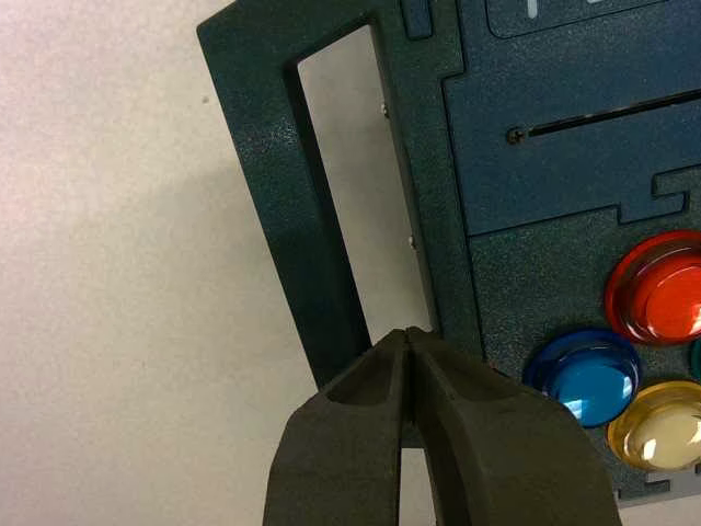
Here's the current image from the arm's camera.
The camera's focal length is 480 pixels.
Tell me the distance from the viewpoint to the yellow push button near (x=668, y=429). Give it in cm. about 12.7 cm
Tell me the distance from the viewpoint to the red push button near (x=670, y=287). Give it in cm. about 10.7 cm
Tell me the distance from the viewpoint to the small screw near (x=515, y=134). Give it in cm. about 10.0 cm
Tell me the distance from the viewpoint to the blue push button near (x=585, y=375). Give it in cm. about 11.9 cm
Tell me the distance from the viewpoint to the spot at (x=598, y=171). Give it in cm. about 10.3 cm
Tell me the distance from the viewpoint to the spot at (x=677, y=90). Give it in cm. about 9.5 cm
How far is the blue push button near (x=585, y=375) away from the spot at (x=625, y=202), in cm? about 4.5 cm
